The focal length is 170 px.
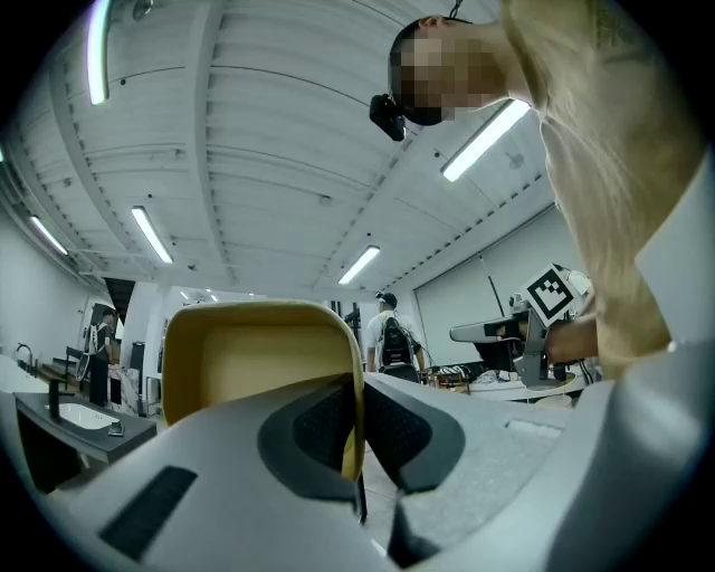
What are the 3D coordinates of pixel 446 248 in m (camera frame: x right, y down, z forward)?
(1.744, -0.731, 2.987)

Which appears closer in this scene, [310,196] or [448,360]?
[310,196]

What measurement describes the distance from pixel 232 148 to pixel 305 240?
5.193 ft

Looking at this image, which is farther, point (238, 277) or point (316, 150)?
point (238, 277)

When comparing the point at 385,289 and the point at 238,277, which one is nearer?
the point at 238,277

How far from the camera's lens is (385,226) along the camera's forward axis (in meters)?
2.371

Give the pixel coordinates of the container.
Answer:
[258,359]

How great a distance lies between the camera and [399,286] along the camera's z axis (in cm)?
410.7

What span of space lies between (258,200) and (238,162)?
0.518m

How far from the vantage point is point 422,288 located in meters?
3.632

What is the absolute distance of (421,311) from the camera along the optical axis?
359.7 cm

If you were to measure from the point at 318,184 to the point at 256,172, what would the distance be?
26.75 inches

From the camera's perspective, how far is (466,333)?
8.90 inches

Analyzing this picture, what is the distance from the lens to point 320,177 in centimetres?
159.2

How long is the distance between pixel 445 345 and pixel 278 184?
3.763 metres

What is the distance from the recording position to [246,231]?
2.133 meters

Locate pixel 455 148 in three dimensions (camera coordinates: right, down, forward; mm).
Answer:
(1017, -1417, 1290)

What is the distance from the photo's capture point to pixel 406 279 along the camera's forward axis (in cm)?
392.3
